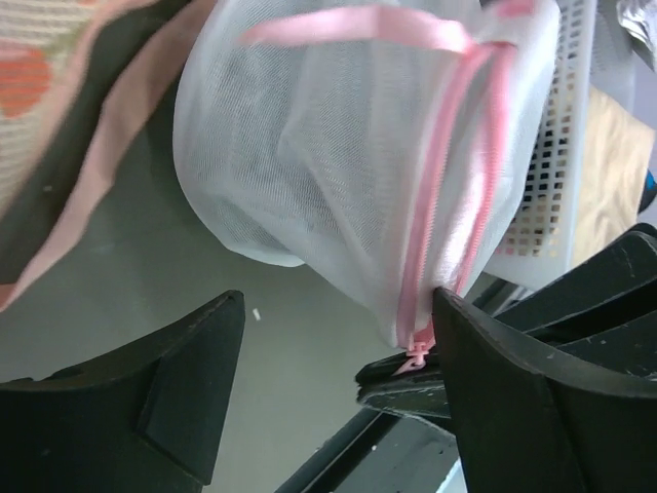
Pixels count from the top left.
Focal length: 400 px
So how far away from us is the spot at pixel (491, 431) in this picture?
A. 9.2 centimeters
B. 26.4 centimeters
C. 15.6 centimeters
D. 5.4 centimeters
A
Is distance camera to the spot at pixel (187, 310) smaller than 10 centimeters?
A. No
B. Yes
A
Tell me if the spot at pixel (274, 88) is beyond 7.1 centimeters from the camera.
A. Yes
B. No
A
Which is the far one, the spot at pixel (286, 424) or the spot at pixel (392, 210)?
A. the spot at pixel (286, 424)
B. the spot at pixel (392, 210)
A
